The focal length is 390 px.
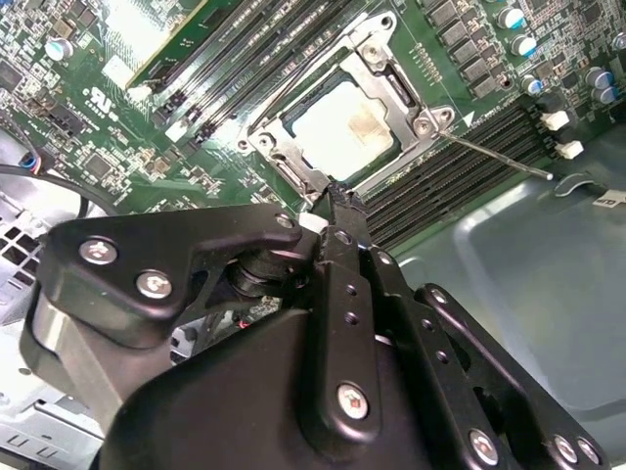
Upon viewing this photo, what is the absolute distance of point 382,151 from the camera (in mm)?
207

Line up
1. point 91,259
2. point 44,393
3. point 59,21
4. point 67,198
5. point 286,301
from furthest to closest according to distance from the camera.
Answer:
point 67,198
point 44,393
point 59,21
point 286,301
point 91,259

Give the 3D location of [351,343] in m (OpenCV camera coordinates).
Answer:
(0.008, 0.021, 0.075)

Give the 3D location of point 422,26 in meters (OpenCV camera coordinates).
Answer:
(0.052, -0.096, 0.179)

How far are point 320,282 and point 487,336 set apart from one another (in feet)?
0.170

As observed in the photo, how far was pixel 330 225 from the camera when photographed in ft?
0.409

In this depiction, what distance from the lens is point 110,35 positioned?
0.601ft

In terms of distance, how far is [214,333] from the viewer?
318 millimetres

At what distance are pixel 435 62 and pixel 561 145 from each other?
0.079 meters

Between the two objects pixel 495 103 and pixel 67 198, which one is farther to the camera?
pixel 67 198

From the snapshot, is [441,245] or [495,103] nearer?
[495,103]

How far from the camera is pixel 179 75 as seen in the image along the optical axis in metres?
0.189

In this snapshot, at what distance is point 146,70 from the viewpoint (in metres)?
0.163

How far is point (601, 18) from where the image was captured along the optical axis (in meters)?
0.176

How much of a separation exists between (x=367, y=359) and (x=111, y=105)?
195 mm

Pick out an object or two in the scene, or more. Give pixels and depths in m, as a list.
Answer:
- cpu cover (377, 61): 0.184 m

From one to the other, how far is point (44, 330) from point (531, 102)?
0.216 m

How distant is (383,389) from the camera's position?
77mm
